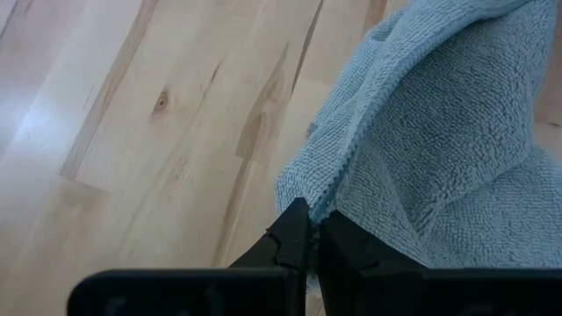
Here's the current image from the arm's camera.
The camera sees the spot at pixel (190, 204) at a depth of 17.5 centimetres.
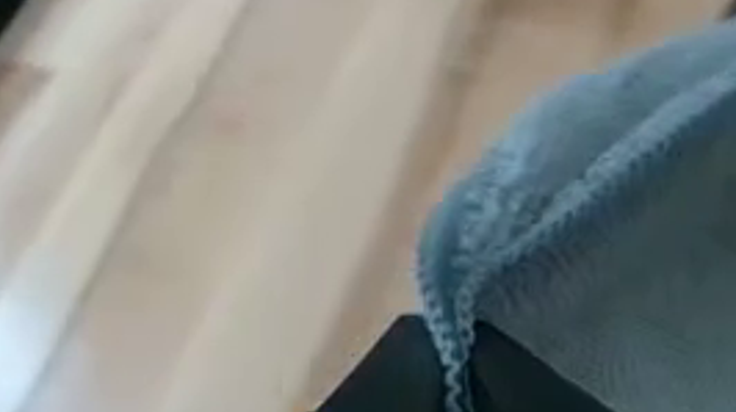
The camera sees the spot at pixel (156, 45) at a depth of 36.5 centimetres.
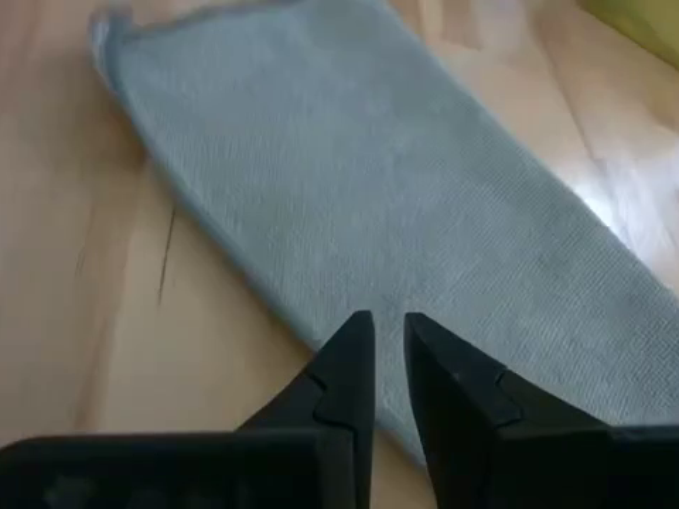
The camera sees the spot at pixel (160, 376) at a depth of 13.5 centimetres.
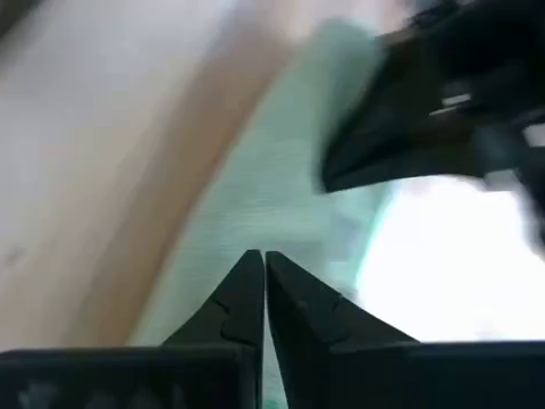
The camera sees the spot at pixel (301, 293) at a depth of 7.7 centimetres.
